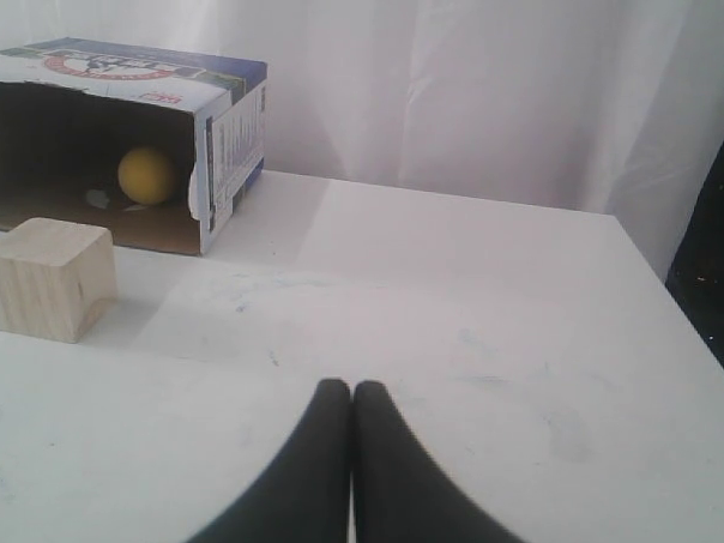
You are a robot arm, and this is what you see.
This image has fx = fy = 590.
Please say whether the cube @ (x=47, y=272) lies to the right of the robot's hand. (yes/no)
No.
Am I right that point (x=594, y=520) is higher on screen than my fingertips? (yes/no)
No.
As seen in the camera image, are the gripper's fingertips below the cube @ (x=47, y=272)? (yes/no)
Yes.
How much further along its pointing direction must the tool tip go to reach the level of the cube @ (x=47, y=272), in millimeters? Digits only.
259
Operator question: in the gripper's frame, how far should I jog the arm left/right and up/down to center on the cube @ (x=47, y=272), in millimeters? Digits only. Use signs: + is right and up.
-193, -67
